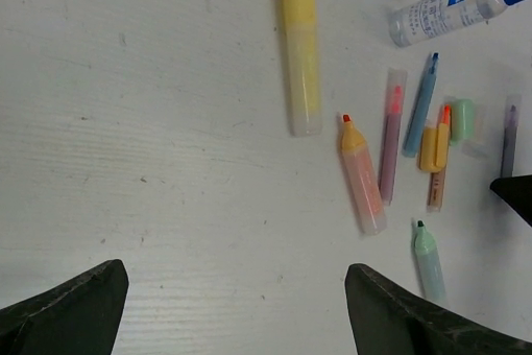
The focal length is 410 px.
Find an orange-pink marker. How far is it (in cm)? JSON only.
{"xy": [355, 147], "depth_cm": 32.6}
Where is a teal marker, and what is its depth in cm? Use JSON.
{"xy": [429, 265], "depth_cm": 39.4}
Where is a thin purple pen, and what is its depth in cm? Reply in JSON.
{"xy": [396, 75], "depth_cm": 36.3}
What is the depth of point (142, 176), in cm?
24.7
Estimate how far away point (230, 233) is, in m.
0.28
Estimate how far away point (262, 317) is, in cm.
30.3
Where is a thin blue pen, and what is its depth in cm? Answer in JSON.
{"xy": [413, 143], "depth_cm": 37.2}
